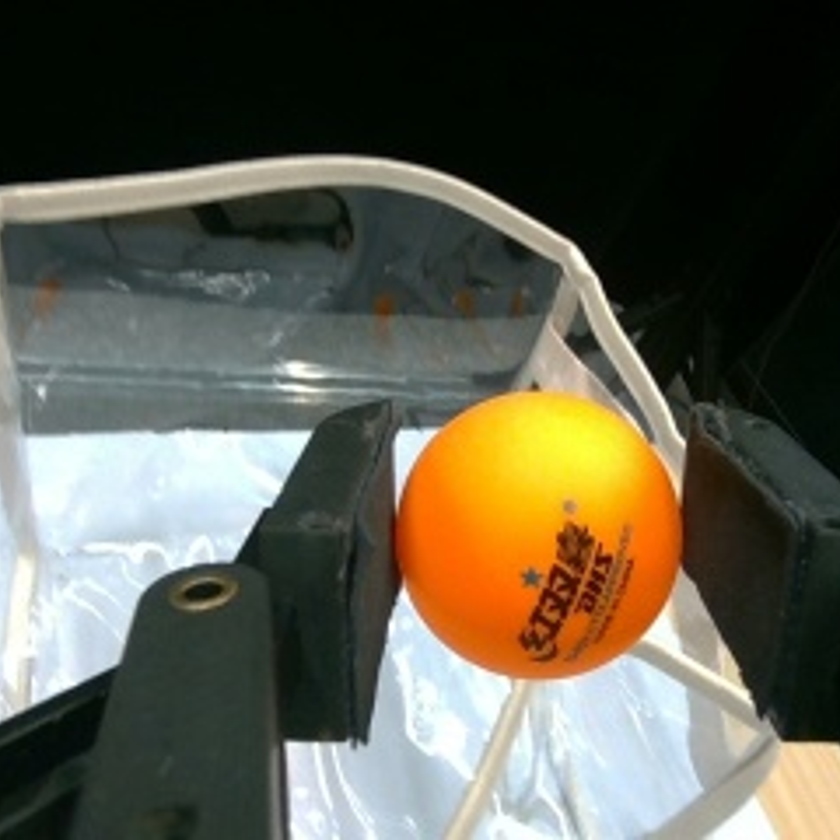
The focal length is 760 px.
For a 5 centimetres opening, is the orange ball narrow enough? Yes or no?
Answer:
yes
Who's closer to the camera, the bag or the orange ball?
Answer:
the orange ball
